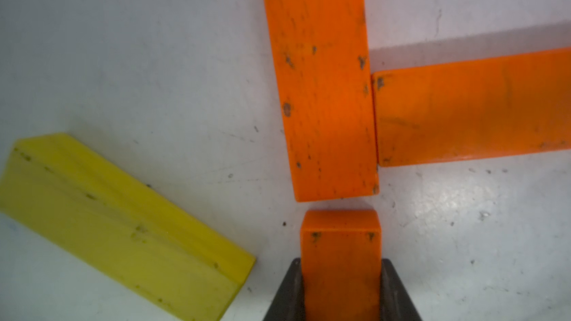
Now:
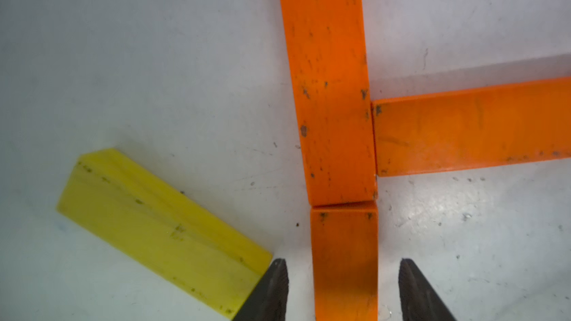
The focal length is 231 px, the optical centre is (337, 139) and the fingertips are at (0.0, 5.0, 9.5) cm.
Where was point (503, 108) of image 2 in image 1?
[538, 81]
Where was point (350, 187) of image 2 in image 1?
[344, 179]
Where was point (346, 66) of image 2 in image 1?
[339, 26]
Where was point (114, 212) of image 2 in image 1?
[60, 208]
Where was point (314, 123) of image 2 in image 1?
[300, 100]
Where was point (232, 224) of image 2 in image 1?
[208, 223]
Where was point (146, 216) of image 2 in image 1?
[100, 213]
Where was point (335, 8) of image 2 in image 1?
out of view
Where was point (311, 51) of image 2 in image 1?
[295, 7]
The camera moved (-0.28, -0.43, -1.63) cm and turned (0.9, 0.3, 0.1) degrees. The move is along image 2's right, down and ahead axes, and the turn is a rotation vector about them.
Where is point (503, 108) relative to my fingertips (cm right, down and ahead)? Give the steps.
Same point in image 1: (538, 81)
Lens distortion: small
Corrected for the turn = (538, 81) rotated by (-0.9, -0.3, -0.1) degrees = (535, 85)
Disparity in x = 535 - 503 = 32 px
Pixels from centre = 535 - 337 = 198 px
Depth = (focal length * move right - pixels from centre * move ahead) / disparity = (231 * (-0.28) - 198 * (-1.63)) / 32 = (-64.68 - (-322.74)) / 32 = 258.06 / 32 = 8.1 cm
Right of the camera = (x - centre x) * depth / focal length = (503 - 337) * 8.1 / 231 = 5.8 cm
Down from the camera = (y - centre y) * depth / focal length = (108 - 139) * 8.1 / 231 = -1.1 cm
From the fingertips = (right, down, depth) - fingertips = (5.8, -1.1, 8.1) - (0.0, 5.0, 9.5) = (5.8, -6.1, -1.4) cm
Is that point where the fingertips would close? no
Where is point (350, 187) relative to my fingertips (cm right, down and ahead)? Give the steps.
Same point in image 1: (344, 179)
Lens distortion: small
Corrected for the turn = (344, 179) rotated by (-0.9, -0.3, -0.1) degrees = (343, 183)
Disparity in x = 343 - 350 = -7 px, too small to triangulate
Depth ~ 9.0 cm
Right of the camera = (x - centre x) * depth / focal length = (350 - 337) * 9.0 / 231 = 0.5 cm
Down from the camera = (y - centre y) * depth / focal length = (187 - 139) * 9.0 / 231 = 1.9 cm
From the fingertips = (right, down, depth) - fingertips = (0.5, 1.9, 9.0) - (0.0, 5.0, 9.5) = (0.5, -3.1, -0.5) cm
Is that point where the fingertips would close? no
